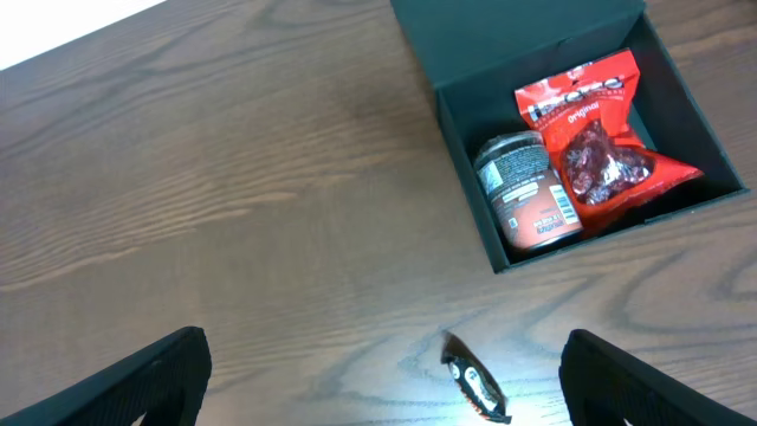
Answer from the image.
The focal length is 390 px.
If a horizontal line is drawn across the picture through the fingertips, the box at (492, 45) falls above it.
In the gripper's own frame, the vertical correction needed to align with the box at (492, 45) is 5.5 centimeters up.
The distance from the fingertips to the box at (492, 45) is 35.3 centimeters.
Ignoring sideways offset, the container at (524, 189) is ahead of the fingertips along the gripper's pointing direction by 24.6 centimeters.
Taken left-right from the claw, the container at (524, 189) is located 12.8 centimeters to the right.
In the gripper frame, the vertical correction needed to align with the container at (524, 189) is 6.0 centimeters down.
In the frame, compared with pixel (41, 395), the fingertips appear higher.
